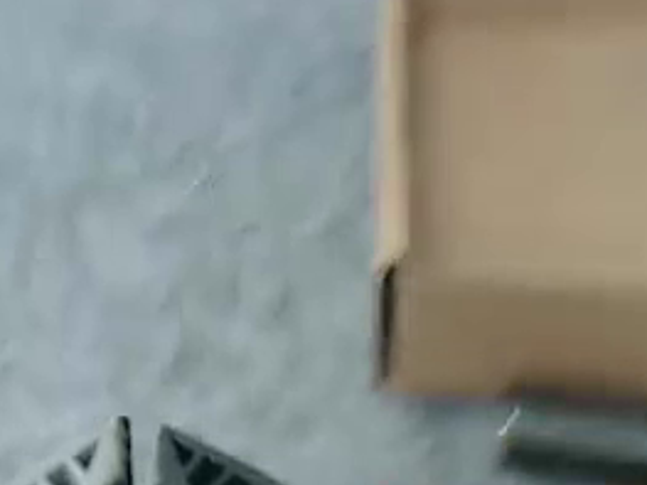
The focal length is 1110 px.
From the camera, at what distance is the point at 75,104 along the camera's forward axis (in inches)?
11.58

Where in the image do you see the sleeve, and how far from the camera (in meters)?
(591, 449), 0.221 meters

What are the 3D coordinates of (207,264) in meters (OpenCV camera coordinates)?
(-0.027, 0.005, 0.256)

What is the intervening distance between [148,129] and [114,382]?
0.079 meters

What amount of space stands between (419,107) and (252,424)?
12.2 centimetres

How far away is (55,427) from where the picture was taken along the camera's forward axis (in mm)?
228

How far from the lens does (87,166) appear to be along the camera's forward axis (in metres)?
0.279

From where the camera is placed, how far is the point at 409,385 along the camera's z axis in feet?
0.772

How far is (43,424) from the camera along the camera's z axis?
8.98 inches

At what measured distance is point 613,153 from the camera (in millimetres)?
301

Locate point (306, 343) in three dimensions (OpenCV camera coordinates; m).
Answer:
(-0.004, 0.022, 0.242)

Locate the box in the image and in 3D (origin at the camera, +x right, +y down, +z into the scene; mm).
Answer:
(621,336), at (60, 19, 228)

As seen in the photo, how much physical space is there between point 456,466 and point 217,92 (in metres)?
0.125

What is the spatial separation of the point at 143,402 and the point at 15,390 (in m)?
0.028

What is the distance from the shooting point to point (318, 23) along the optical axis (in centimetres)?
31.5

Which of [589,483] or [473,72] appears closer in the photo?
[589,483]

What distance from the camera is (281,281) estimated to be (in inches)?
9.93
